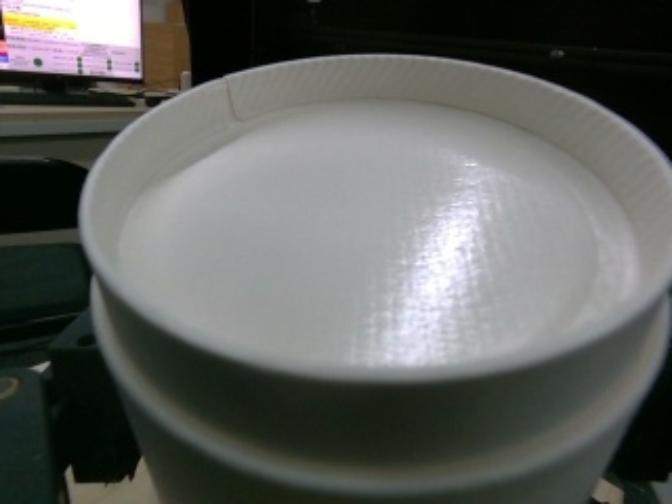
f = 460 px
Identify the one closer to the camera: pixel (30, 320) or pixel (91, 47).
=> Should be pixel (30, 320).
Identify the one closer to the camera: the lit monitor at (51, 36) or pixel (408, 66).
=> Should be pixel (408, 66).
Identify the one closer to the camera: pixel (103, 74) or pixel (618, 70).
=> Should be pixel (618, 70).
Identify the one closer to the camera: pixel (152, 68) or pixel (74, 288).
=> Should be pixel (74, 288).
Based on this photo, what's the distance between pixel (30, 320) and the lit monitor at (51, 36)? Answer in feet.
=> Approximately 3.5 feet.
